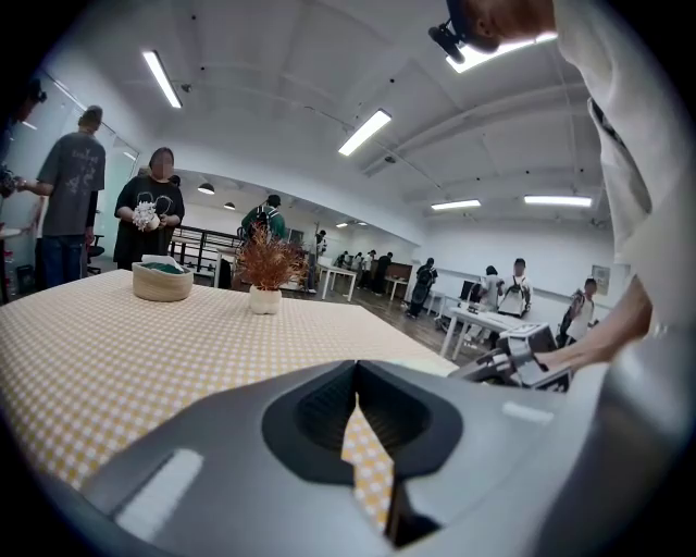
(1) How far is the point at (444, 175) from where the picture was taken?
Solution: 9.7 feet
(2) Give an estimate of the distance between the point at (396, 145) and the small pot @ (264, 301).
Solution: 11.7 feet
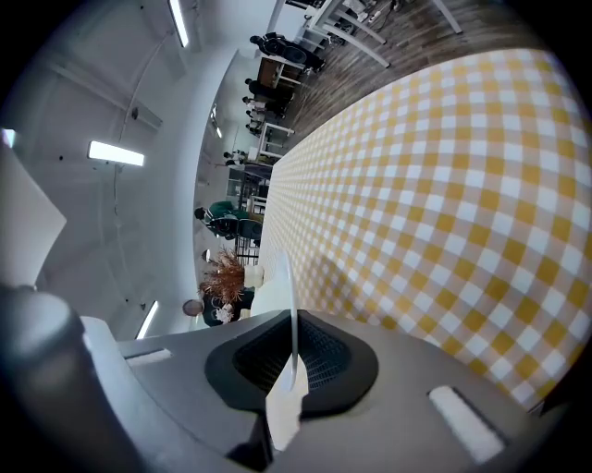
(3) How far is the point at (191, 285) from where the picture was taken?
Solution: 10.5 feet
(4) Give an estimate of the distance between the point at (252, 157) and the point at (190, 309).
Solution: 11.1 feet
